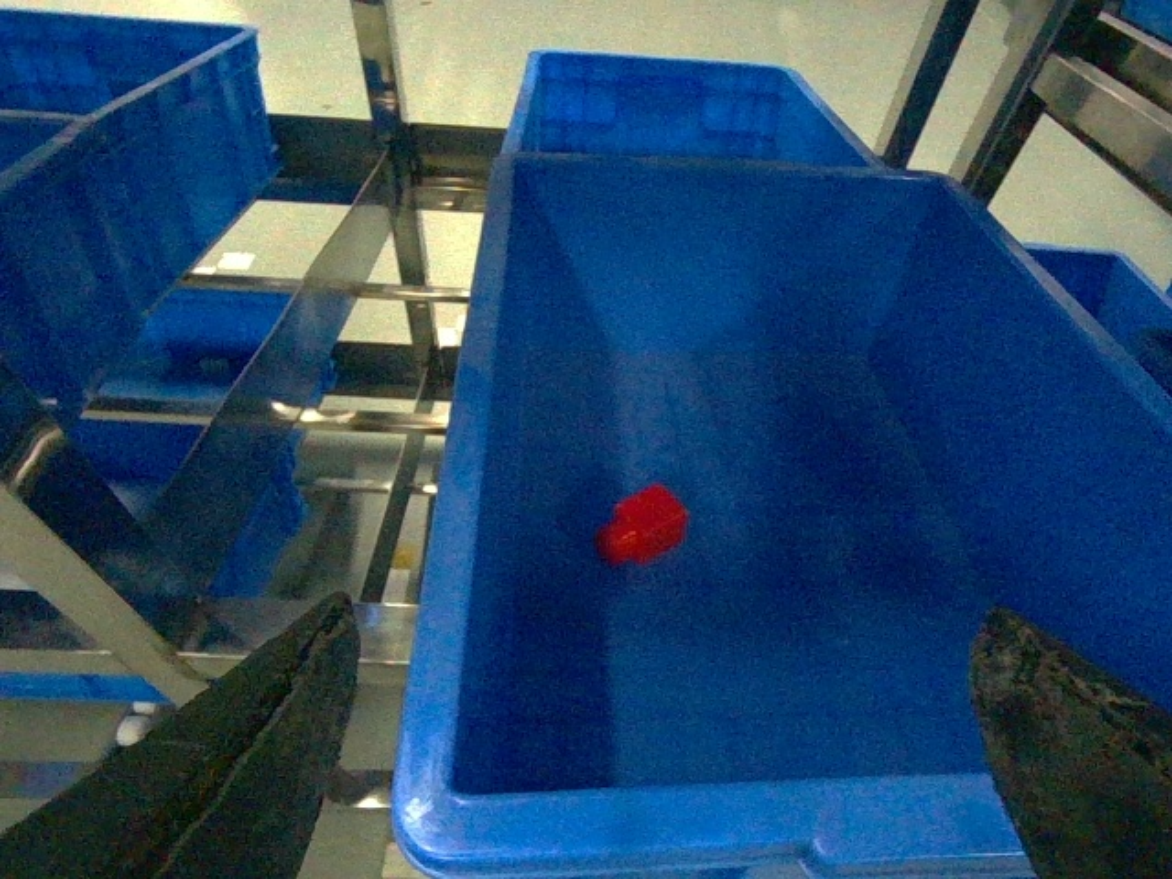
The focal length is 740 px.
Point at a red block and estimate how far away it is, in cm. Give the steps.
Position in the image: (643, 528)
Opposite edges: (597, 550), (684, 506)
Apparent size = √((684 - 597)² + (550 - 506)²) = 97 px
Actual size ≈ 6.3 cm
Distance = focal length · actual size / apparent size = 740 · 6.3 / 97 = 48.1 cm
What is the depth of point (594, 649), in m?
0.435
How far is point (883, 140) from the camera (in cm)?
92.1
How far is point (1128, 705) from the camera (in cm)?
7.9
